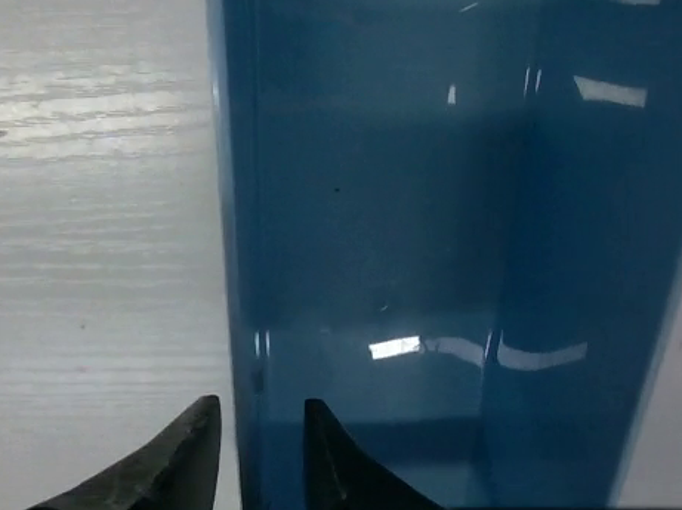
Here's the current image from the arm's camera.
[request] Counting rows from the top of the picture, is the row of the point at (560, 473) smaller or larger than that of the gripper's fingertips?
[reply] larger
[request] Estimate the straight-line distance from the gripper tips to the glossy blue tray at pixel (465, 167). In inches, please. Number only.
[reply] 3.3
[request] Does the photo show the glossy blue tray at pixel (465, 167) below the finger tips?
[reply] no
